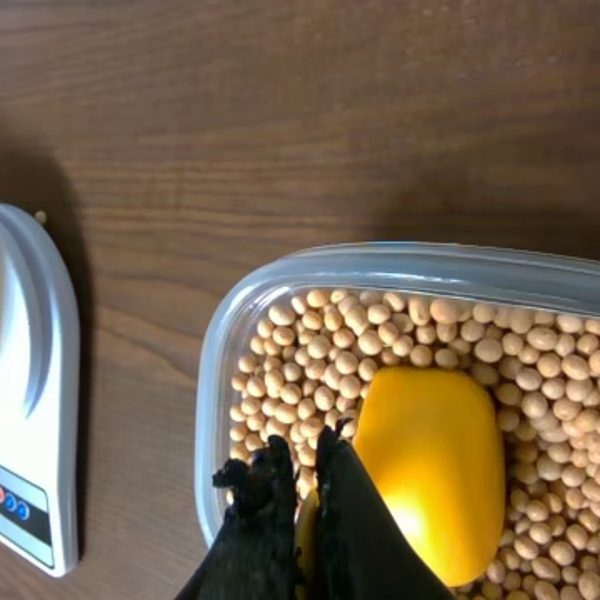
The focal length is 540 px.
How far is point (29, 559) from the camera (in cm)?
33.9
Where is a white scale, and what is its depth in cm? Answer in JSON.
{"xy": [4, 442], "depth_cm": 33.2}
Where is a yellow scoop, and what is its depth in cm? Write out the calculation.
Pixel: (425, 439)
Endpoints: (391, 368), (495, 551)
Size in pixels = sqrt((495 - 391)^2 + (551 - 368)^2) = 210 px
Actual size ≈ 5.6 cm
Depth = focal length * actual size / size in pixels = 540 * 5.6 / 210 = 14.4 cm
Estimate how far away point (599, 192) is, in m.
0.176
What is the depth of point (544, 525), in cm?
15.6
